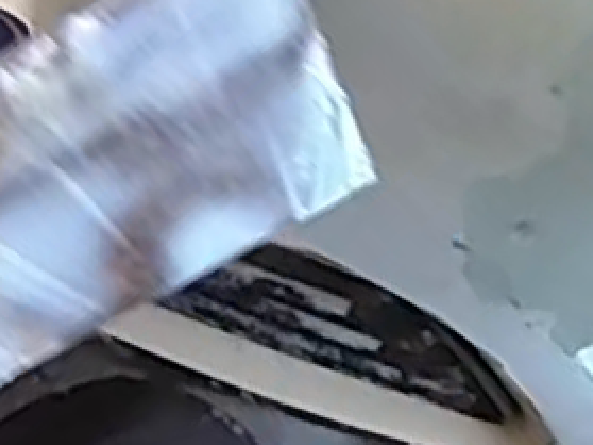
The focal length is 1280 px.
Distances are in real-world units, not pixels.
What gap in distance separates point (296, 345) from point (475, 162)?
0.653 ft

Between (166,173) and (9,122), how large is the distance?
0.128ft

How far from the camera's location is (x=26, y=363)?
303 millimetres

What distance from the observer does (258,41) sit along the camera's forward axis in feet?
0.920

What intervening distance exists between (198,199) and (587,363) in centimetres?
26.0

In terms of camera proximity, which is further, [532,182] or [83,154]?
[532,182]

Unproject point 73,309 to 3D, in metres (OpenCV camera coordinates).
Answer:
(-0.052, 0.021, 0.299)

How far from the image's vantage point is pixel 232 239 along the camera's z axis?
30.5 cm

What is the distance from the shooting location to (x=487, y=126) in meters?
0.396

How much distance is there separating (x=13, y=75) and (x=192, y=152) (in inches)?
1.81

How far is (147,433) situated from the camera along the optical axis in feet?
2.125

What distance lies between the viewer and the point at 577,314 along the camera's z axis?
19.19 inches

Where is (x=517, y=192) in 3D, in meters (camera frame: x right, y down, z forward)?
(0.071, -0.010, 0.421)

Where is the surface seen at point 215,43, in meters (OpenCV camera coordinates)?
(-0.018, -0.039, 0.277)

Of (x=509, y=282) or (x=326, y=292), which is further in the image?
(x=326, y=292)

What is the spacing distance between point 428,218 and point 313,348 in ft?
0.491

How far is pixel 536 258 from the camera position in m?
0.456

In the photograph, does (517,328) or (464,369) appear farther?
(464,369)

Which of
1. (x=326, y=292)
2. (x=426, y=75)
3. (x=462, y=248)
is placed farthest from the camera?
(x=326, y=292)

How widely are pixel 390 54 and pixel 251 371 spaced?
10.37 inches

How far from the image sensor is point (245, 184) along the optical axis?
0.299 m

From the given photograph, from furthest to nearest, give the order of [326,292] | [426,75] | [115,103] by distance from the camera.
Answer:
[326,292] → [426,75] → [115,103]

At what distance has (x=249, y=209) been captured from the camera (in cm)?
30.3
